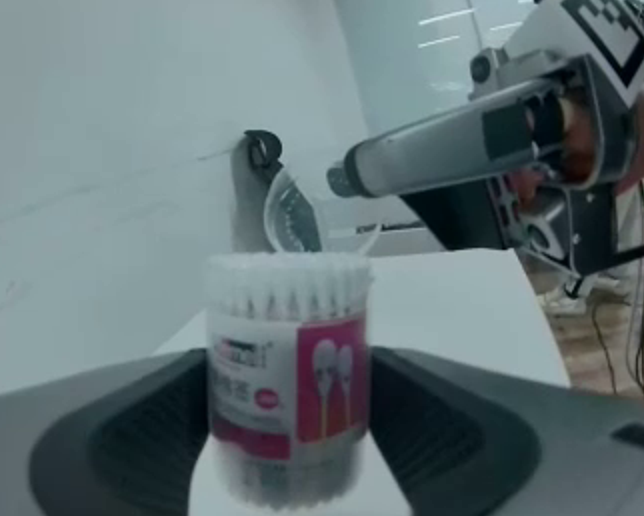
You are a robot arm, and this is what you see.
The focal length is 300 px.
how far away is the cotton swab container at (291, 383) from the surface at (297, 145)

180.8 cm

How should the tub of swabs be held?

Upright, with a gentle grip on its sides.

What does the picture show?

A gripper holds a clear tub of cotton swabs with a pink and white label above a white table, with another handheld device and a clear round lid behind it.

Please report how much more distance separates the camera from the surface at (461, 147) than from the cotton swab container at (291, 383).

3.5 cm

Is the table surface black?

No, the table surface is white.

